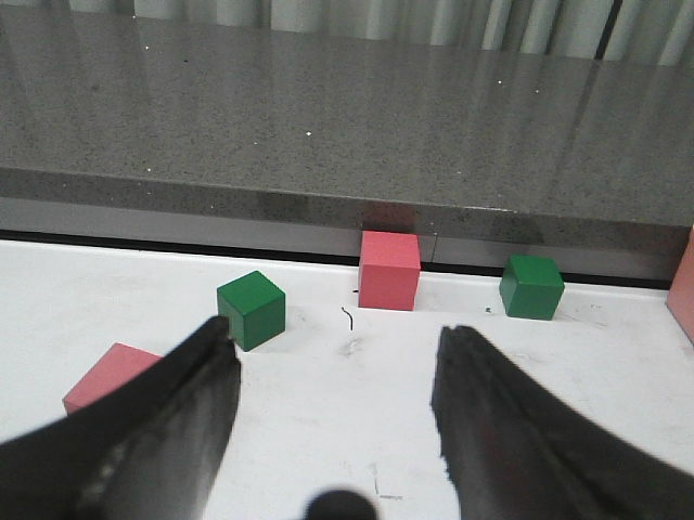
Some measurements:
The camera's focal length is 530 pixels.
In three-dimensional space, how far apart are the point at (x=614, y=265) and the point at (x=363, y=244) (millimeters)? 295 mm or so.
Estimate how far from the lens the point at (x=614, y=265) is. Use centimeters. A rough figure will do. That's 61 cm.
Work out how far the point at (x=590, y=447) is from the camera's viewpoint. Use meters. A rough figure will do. About 0.07 m.
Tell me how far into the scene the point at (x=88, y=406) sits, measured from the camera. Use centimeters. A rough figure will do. The camera is 8 cm from the point at (x=88, y=406).
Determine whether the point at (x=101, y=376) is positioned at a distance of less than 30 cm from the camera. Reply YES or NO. NO
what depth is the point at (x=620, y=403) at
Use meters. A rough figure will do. I'd say 0.49 m.
